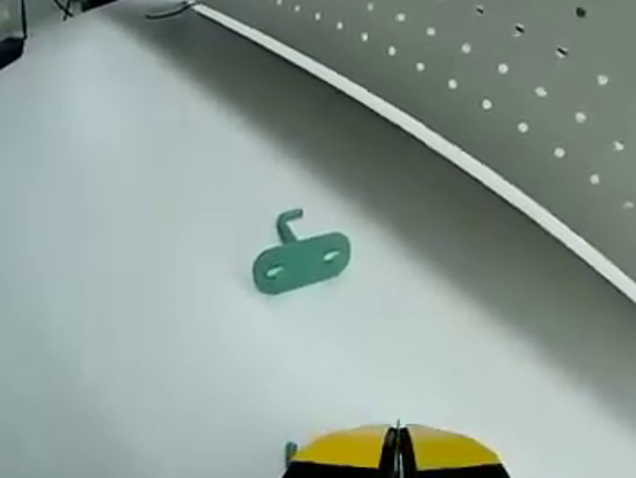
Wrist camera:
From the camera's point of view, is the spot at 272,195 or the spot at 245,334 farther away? spot at 272,195
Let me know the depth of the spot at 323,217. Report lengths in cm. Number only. 19.9
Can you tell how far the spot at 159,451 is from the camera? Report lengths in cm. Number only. 12.0
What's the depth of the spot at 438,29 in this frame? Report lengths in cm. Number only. 19.6
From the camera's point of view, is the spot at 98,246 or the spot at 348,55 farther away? spot at 348,55
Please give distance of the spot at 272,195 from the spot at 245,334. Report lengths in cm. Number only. 8.1
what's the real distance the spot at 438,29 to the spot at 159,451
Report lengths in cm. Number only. 25.6
